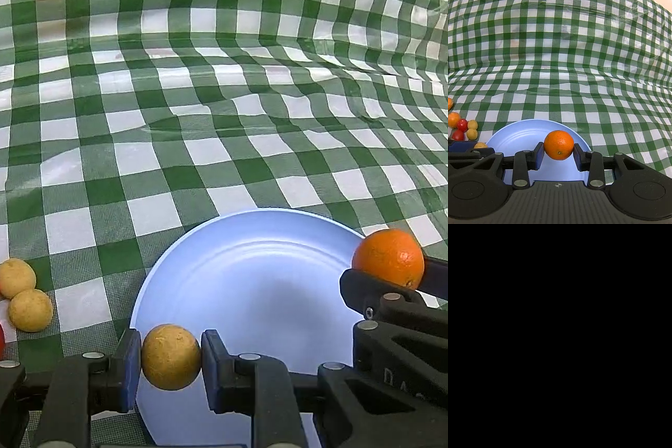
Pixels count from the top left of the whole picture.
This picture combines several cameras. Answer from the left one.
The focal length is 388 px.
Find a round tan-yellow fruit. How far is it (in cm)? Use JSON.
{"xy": [171, 356], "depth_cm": 13.3}
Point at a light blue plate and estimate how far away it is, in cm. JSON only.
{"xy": [262, 283], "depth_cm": 24.3}
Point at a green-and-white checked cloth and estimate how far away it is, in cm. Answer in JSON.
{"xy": [184, 132], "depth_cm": 32.3}
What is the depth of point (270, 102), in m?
0.365
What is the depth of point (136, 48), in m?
0.401
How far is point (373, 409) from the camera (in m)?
0.076
